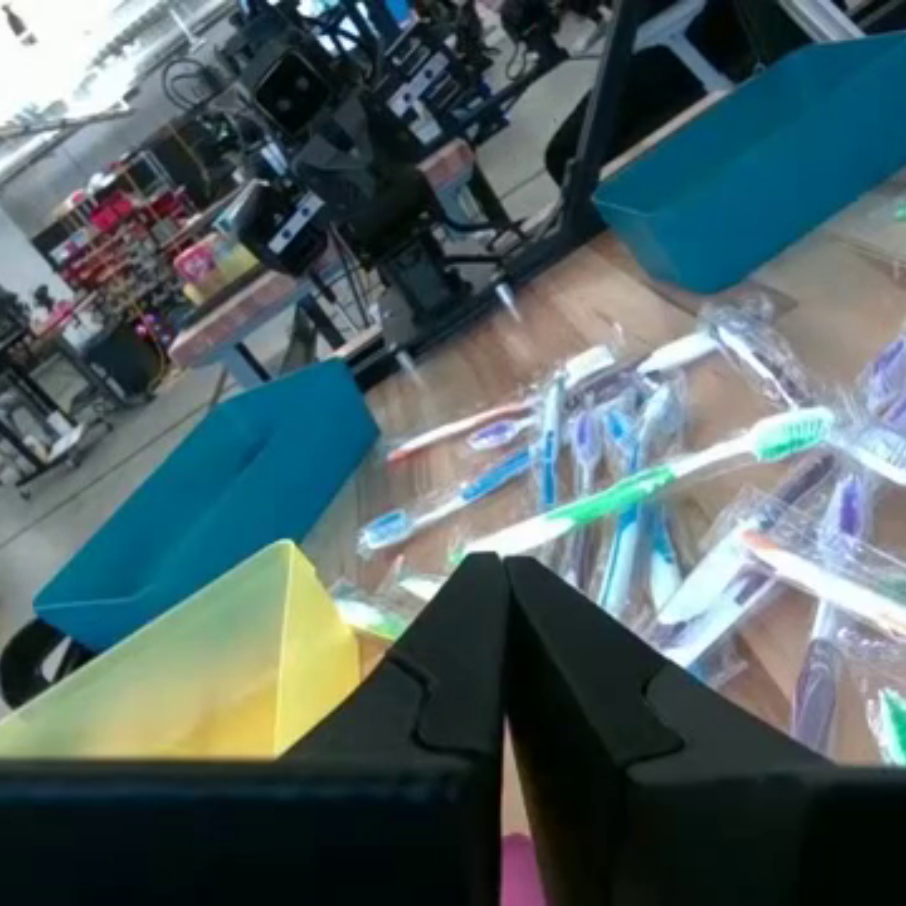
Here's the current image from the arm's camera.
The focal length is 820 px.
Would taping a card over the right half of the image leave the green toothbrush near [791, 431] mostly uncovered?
No
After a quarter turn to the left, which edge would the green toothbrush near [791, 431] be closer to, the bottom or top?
Top
